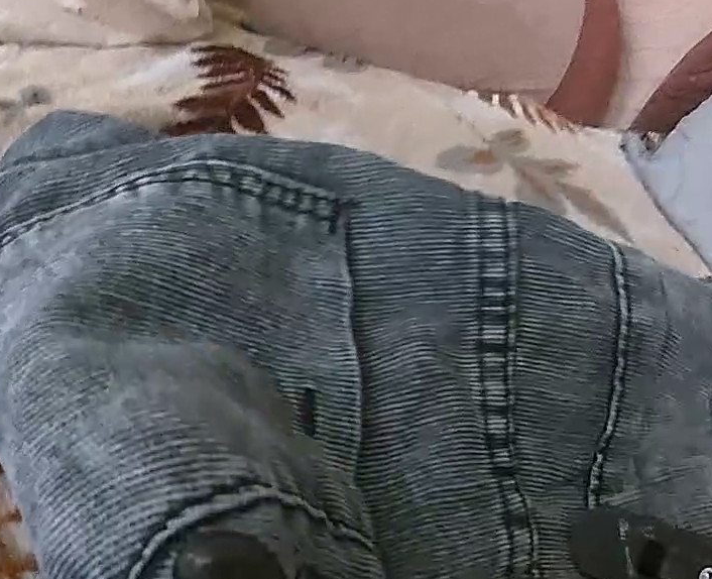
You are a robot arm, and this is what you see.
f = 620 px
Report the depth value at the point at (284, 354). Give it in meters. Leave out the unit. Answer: 0.133
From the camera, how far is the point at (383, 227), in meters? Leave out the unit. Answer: 0.158
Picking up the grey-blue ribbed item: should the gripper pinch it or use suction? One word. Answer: Pinch
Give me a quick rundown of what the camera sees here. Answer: A grey-blue ribbed garment with thick seams and a dark slit like a buttonhole fills most of the view. It lies on a cream blanket with brown and grey leaf prints. Dark gripper tips show at the bottom edge.
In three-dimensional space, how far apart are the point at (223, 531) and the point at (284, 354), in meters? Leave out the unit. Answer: 0.056
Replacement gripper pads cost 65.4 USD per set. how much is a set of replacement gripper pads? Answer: 65.4 USD
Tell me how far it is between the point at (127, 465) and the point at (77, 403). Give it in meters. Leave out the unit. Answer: 0.018
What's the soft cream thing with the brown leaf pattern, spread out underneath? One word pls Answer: Blanket
